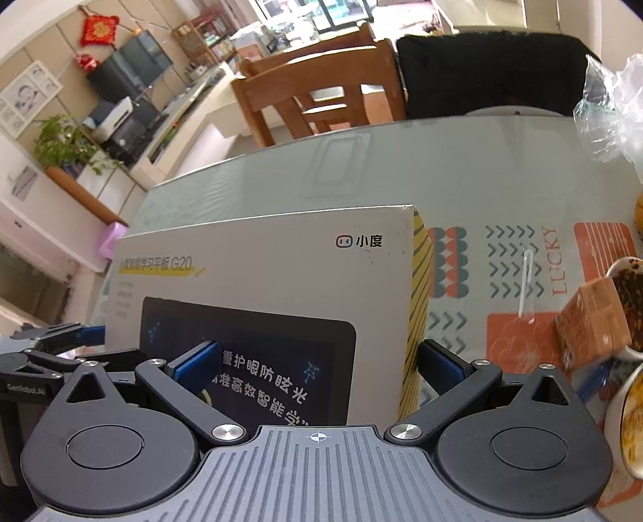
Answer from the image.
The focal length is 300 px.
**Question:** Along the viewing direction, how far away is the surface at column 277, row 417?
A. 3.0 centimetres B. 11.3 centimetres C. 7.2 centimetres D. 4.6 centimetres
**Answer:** B.

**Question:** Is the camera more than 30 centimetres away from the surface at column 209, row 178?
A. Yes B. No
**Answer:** A.

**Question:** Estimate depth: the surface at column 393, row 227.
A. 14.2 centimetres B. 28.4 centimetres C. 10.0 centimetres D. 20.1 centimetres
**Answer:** C.

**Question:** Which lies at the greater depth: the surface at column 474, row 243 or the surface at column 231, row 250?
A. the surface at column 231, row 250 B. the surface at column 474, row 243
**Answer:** B.

